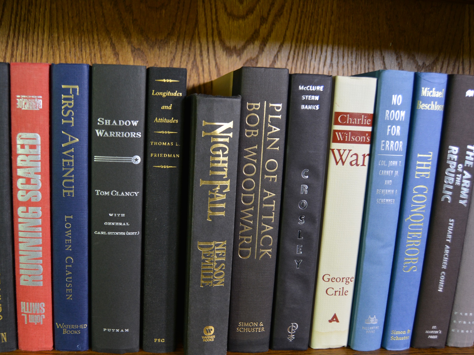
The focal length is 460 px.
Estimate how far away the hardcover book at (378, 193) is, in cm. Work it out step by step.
Endpoints: (385, 69), (378, 348)
Real size ≈ 28.5 cm
Size in pixels = sqrt((385 - 378)^2 + (348 - 69)^2) = 279 px
Depth = focal length * real size / size in pixels = 460 * 28.5 / 279 = 47.0 cm
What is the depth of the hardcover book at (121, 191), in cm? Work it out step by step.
Endpoints: (119, 65), (115, 353)
Real size ≈ 28.1 cm
Size in pixels = sqrt((119 - 115)^2 + (353 - 65)^2) = 288 px
Depth = focal length * real size / size in pixels = 460 * 28.1 / 288 = 44.9 cm
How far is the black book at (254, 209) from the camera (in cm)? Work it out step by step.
Endpoints: (249, 67), (249, 351)
Real size ≈ 28.3 cm
Size in pixels = 351 - 67 = 284 px
Depth = focal length * real size / size in pixels = 460 * 28.3 / 284 = 45.8 cm
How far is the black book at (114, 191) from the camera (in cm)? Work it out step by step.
Endpoints: (119, 65), (115, 352)
Real size ≈ 28.1 cm
Size in pixels = sqrt((119 - 115)^2 + (352 - 65)^2) = 287 px
Depth = focal length * real size / size in pixels = 460 * 28.1 / 287 = 45.0 cm
